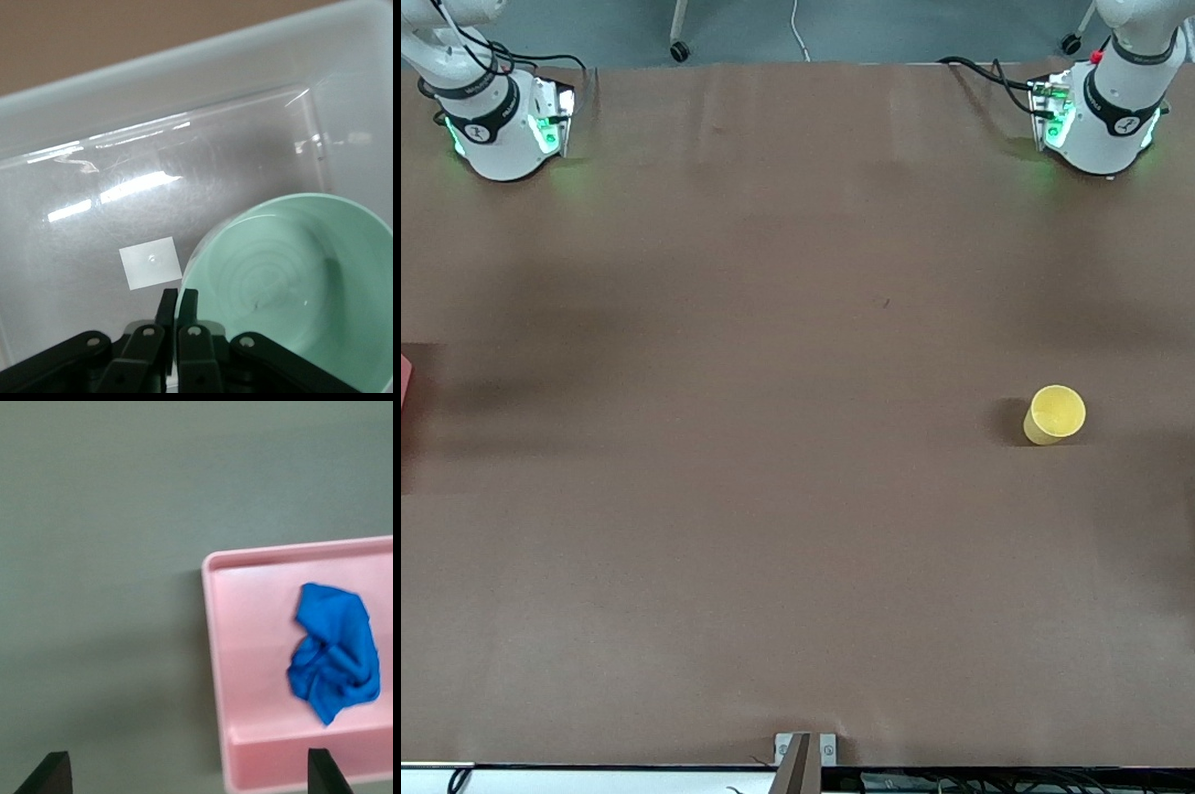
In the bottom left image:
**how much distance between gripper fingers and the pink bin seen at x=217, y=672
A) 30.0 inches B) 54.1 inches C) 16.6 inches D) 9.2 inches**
D) 9.2 inches

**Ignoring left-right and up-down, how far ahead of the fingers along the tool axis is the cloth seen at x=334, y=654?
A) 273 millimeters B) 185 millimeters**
A) 273 millimeters

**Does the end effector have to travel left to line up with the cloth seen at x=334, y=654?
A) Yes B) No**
B) No

